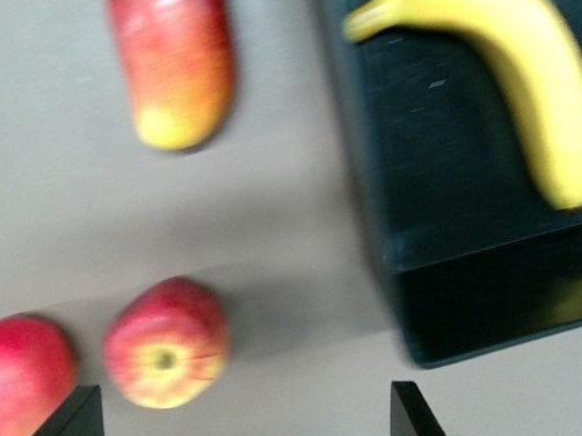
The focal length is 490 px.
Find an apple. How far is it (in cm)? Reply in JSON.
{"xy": [166, 346], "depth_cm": 26.7}
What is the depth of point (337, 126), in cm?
31.1
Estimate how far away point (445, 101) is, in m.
0.313
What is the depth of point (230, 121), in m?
0.304
